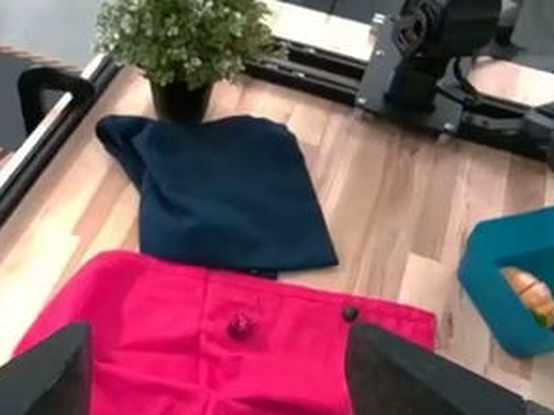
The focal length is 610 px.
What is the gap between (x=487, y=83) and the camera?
872 mm

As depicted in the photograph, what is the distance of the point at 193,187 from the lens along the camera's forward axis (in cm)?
66.0

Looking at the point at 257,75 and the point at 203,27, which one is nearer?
the point at 203,27

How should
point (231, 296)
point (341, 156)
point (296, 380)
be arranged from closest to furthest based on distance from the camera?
point (296, 380) → point (231, 296) → point (341, 156)

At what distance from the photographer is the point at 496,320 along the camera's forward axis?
0.614 metres

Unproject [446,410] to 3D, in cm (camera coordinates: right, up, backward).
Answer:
(2.1, -2.6, -7.9)

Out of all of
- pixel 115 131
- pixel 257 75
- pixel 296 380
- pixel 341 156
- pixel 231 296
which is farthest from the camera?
pixel 257 75

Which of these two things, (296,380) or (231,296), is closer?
(296,380)

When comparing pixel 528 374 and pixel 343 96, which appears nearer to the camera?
pixel 528 374

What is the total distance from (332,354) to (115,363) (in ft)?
0.669

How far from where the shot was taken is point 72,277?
56.5 cm

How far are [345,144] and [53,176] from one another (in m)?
0.354

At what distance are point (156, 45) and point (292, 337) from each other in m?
0.318

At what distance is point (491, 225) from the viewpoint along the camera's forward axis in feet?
2.072

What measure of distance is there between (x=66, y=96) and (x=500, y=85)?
569mm

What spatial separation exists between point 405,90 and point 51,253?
471 mm

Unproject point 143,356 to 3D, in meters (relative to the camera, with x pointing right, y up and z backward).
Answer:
(-0.124, -0.137, -0.542)

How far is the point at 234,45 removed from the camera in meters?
0.631

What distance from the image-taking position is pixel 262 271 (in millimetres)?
629

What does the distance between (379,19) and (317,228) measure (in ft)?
1.330

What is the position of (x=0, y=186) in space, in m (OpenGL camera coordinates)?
(-0.301, 0.025, -0.626)

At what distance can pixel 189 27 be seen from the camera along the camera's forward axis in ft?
1.962

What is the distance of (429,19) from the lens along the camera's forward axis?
0.711 m
